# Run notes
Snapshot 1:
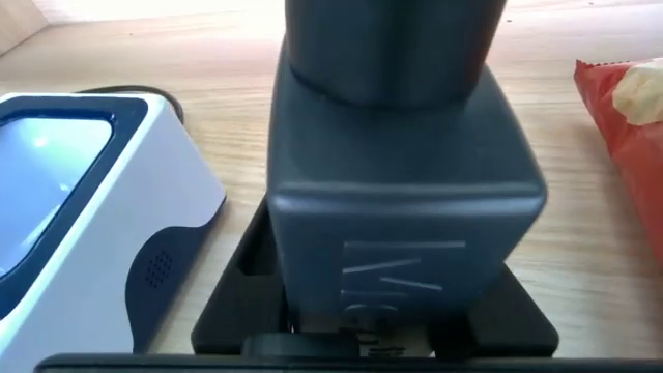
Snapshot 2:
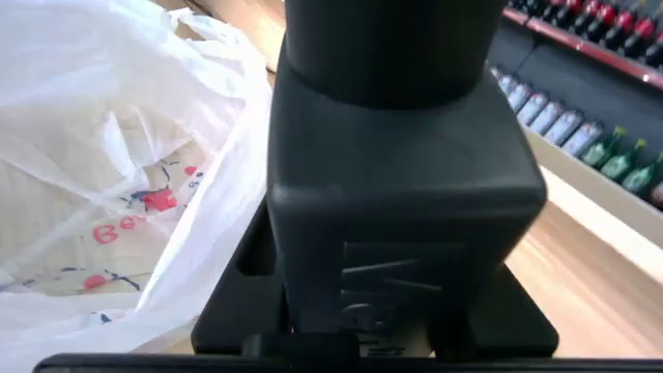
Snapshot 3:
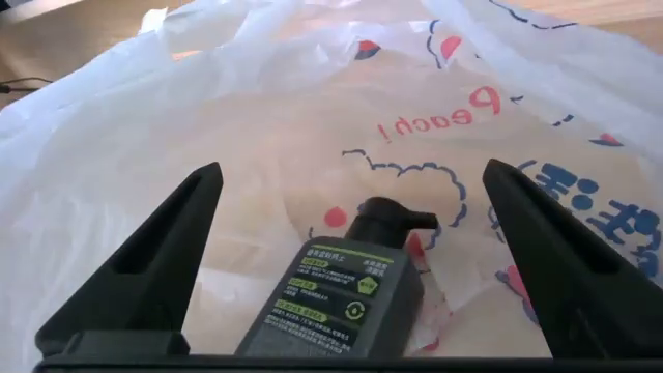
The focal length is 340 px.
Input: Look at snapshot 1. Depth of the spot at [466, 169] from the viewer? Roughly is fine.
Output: Looks like 50 millimeters.
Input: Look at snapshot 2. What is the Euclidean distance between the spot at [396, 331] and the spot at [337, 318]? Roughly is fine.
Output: Approximately 16 millimeters.
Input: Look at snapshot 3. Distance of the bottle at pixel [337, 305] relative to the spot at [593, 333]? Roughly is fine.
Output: About 91 millimeters apart.
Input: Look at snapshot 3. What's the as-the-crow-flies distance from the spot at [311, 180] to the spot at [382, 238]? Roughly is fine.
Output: Looks like 87 millimeters.
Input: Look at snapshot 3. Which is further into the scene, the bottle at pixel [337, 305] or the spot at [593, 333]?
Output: The bottle at pixel [337, 305] is farther.
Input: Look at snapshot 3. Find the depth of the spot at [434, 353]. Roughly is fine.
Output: About 154 millimeters.
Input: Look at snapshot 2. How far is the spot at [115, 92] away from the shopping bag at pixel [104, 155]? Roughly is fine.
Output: Straight line: 82 millimeters.
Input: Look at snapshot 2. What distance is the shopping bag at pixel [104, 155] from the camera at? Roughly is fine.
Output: It's 296 millimeters away.
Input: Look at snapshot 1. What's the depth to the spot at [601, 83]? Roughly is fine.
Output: Estimated at 170 millimeters.
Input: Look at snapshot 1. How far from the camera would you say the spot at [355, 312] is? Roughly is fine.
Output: Close to 72 millimeters.
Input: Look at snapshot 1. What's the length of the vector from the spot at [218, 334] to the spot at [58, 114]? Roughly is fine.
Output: Approximately 129 millimeters.
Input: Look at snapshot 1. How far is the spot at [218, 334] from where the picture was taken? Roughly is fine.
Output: Its depth is about 69 millimeters.
